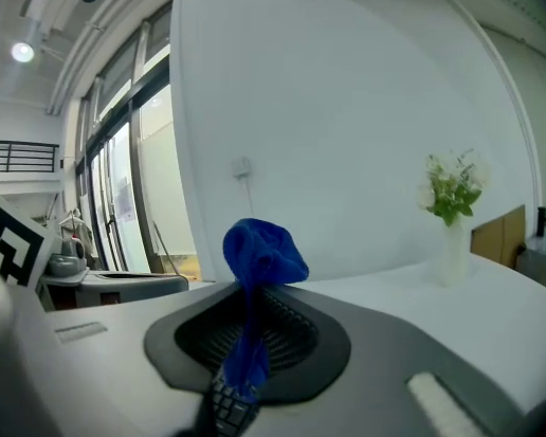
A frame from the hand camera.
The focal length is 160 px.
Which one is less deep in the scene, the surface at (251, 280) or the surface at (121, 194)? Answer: the surface at (251, 280)
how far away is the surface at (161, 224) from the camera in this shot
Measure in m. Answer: 1.295 metres
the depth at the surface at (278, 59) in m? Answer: 0.571 metres
